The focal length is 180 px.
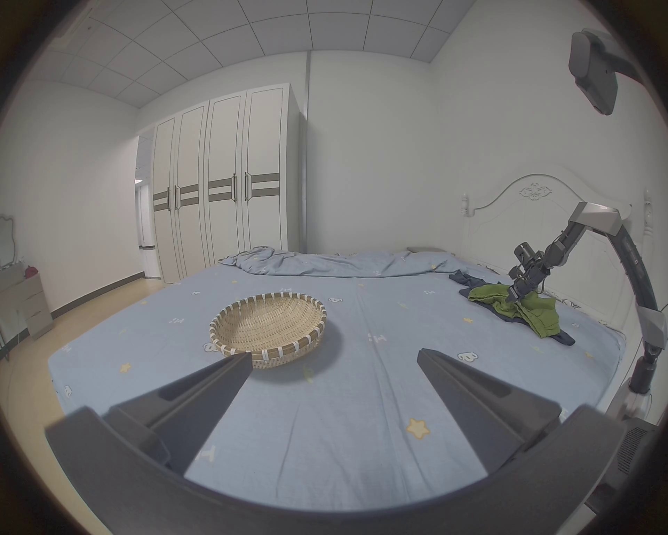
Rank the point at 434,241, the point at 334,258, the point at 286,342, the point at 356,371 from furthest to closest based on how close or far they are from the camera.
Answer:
the point at 434,241, the point at 334,258, the point at 286,342, the point at 356,371

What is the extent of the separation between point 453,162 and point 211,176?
89.27 inches

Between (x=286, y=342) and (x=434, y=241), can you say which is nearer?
(x=286, y=342)

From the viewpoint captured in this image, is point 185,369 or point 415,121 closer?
point 185,369

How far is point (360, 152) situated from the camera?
66.17 inches

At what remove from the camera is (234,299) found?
0.624 metres

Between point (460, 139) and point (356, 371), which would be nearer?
point (356, 371)

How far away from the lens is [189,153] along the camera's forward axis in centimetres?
119.9

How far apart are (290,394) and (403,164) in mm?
2111

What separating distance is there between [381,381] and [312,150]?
2.010 m

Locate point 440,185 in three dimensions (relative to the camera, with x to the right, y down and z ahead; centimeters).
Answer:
(119.3, -91.9, 173.6)

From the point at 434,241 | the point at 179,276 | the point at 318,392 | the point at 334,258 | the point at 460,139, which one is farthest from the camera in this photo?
the point at 434,241

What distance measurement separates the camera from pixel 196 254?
1453mm

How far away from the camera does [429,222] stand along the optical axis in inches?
73.15

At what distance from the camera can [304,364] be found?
0.342m

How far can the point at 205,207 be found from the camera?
1.338 metres

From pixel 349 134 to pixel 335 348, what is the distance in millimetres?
2008

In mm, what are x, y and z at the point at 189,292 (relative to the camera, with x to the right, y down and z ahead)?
(-642, 113, 657)

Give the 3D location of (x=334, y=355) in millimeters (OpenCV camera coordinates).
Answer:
(0, 194, 372)

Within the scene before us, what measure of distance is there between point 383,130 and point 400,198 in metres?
0.775

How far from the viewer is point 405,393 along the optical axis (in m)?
0.267

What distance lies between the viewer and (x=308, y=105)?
152.8cm

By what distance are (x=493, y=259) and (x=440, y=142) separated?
148.1cm
